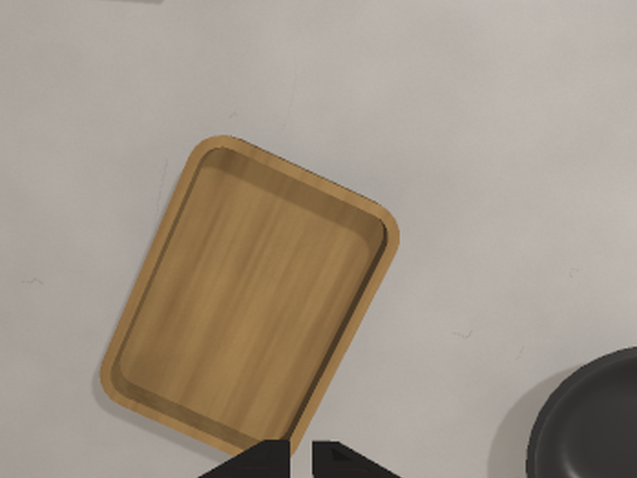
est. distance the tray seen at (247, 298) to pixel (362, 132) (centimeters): 7
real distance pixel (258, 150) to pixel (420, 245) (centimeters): 7
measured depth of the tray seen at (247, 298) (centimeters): 24
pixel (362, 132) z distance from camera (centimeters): 24
